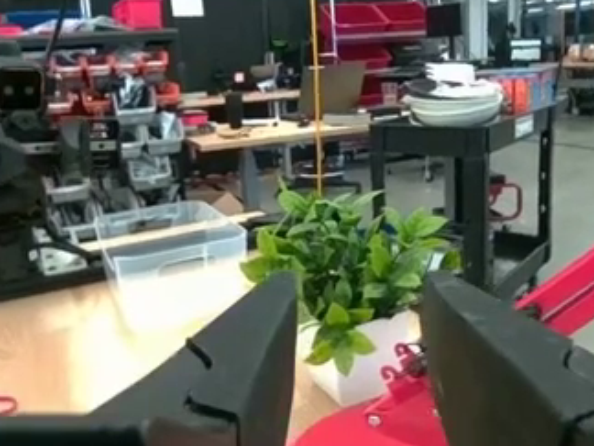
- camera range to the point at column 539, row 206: 2.455 m
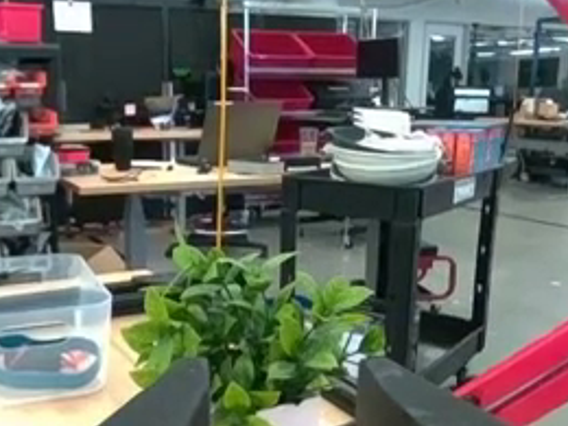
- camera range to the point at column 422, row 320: 2.496 m
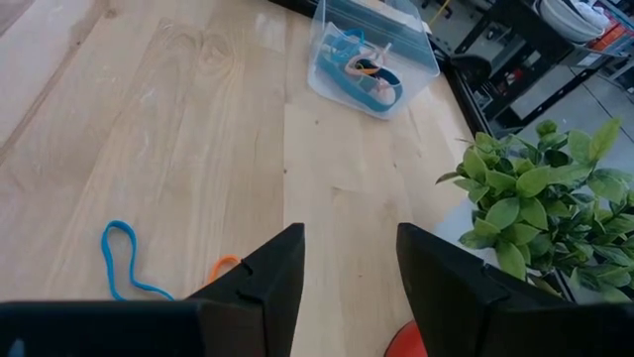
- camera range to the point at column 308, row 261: 0.243 m
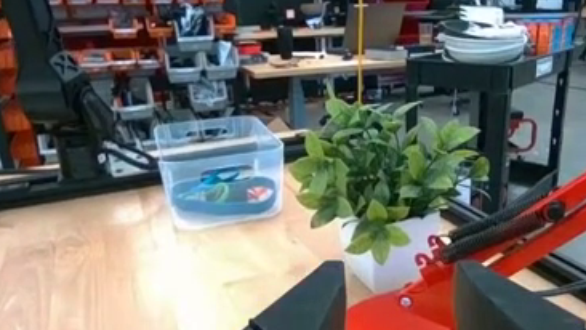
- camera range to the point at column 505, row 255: 0.255 m
